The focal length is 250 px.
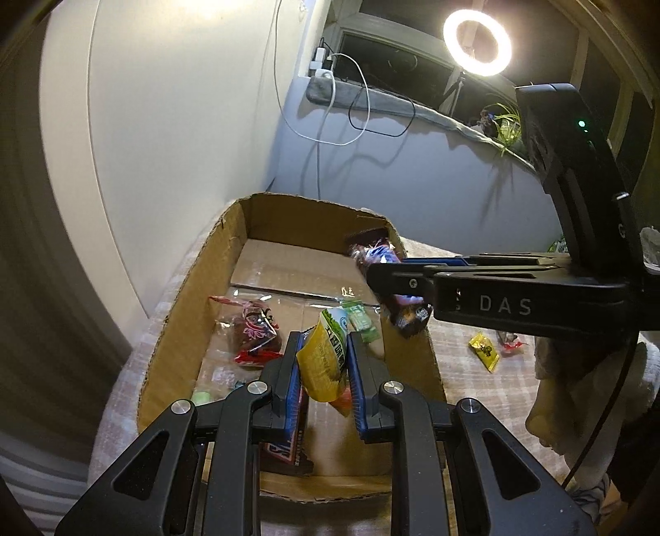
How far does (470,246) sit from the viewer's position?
83.8cm

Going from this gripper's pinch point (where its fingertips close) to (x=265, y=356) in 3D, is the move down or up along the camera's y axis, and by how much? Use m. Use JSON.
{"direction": "down", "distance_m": 0.023}

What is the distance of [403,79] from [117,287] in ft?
3.19

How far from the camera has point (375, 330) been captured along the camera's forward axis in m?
0.23

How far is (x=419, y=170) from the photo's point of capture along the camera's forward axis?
0.68 meters

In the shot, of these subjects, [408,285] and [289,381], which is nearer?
[289,381]

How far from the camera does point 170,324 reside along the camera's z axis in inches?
5.23

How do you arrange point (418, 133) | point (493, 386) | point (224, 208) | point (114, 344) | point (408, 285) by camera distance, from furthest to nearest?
point (418, 133)
point (224, 208)
point (493, 386)
point (114, 344)
point (408, 285)

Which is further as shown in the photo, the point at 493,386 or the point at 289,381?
the point at 493,386

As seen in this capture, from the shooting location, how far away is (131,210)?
15.3 centimetres

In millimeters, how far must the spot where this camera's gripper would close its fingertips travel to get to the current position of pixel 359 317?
112

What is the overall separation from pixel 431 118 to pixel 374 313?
2.028 ft

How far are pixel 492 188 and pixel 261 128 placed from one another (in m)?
0.72

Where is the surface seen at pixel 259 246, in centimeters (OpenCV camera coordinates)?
(-7.5, -3.1, 28.4)

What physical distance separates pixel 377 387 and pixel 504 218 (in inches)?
37.27

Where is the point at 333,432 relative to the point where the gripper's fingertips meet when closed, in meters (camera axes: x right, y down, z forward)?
(0.006, 0.080, 0.027)

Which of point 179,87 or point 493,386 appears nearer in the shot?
point 179,87

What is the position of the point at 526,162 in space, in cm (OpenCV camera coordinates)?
(67.9, -37.7, 59.0)

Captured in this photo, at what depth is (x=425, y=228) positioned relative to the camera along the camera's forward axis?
812 millimetres

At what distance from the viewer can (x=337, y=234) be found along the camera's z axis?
11.48 inches

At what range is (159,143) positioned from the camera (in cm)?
16.1

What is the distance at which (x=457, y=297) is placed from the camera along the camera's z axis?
0.08m

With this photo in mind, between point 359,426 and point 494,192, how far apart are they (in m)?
0.89

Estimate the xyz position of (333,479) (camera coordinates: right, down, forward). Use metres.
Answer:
(0.005, 0.138, 0.129)

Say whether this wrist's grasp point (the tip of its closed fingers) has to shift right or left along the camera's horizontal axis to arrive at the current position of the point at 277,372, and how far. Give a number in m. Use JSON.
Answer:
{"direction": "left", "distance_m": 0.018}

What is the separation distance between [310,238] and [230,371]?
176mm

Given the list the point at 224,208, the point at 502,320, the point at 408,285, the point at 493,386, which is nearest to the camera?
the point at 502,320
